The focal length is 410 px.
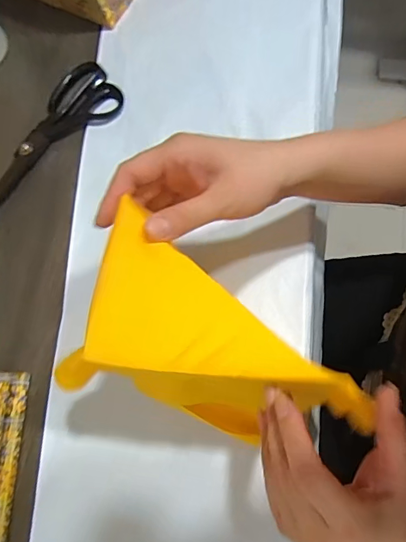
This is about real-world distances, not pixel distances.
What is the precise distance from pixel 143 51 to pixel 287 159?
34.2cm

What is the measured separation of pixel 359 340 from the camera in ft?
1.599

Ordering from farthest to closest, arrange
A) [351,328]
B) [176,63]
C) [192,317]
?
[176,63] > [351,328] > [192,317]

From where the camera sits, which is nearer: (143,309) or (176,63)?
(143,309)

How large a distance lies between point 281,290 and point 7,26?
52.7 cm

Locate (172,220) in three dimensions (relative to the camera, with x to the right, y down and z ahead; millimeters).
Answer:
(-15, -30, 295)

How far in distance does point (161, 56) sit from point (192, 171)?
1.042ft

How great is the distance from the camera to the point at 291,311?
42.4 centimetres

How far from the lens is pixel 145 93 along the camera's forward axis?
54.6cm

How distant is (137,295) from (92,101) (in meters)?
0.346

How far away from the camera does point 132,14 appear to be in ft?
1.953

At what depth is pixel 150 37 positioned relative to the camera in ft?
1.902

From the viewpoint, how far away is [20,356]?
1.506 feet

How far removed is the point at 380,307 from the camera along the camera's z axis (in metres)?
0.495

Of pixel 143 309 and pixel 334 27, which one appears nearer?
pixel 143 309

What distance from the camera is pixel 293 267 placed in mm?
431

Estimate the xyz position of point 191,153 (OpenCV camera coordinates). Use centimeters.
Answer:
(-0.2, -7.7, 30.9)

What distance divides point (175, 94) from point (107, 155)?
0.110 metres

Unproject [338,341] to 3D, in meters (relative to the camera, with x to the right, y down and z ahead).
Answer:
(0.176, 0.093, 0.491)

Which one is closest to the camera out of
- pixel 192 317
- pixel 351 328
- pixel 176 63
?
pixel 192 317

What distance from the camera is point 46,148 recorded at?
0.551 metres

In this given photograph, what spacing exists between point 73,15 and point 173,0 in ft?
0.418
